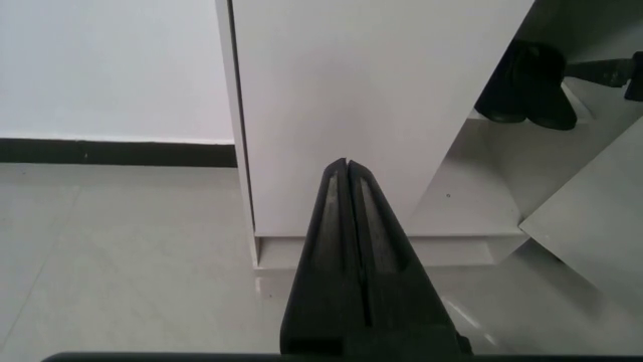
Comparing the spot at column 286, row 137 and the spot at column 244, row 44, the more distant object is the spot at column 286, row 137.
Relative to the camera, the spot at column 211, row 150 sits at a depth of 566 mm.
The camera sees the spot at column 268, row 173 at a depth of 324 mm.
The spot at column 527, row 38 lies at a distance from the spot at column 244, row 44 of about 418 mm.
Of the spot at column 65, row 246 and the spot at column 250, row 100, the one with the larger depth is the spot at column 65, row 246.
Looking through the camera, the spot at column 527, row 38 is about 443 mm away.
